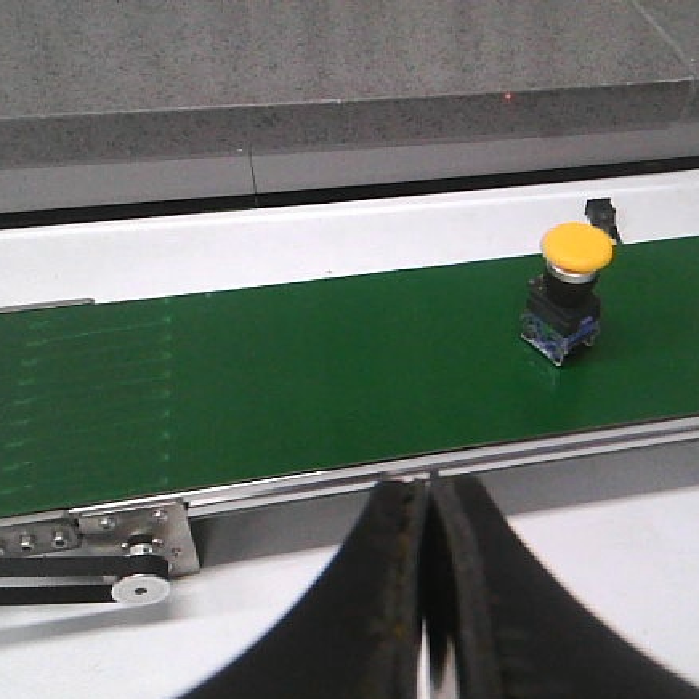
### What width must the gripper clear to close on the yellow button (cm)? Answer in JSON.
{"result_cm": 3.6}

